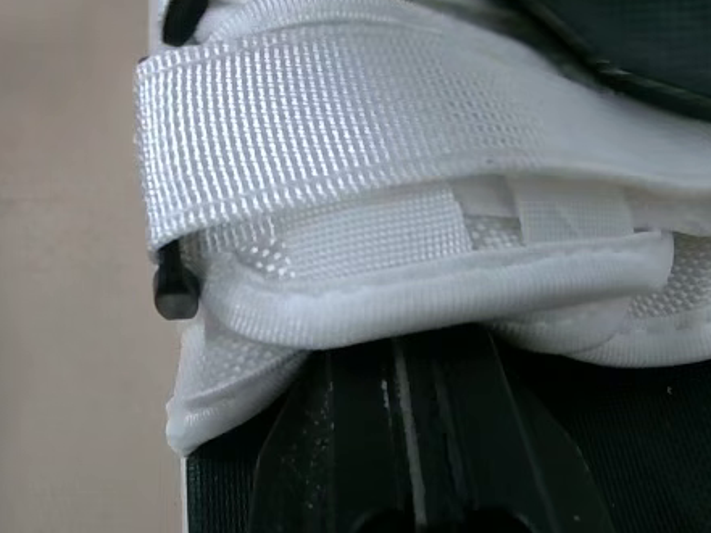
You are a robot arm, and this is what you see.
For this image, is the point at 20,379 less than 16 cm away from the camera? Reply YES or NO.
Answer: YES
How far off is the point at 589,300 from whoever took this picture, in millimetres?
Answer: approximately 78 mm
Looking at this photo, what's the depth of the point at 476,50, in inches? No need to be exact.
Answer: approximately 3 in
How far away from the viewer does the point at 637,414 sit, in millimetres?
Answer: approximately 90 mm
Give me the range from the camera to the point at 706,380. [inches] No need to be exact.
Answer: approximately 4 in
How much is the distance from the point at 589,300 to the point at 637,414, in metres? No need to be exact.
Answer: approximately 0.02 m
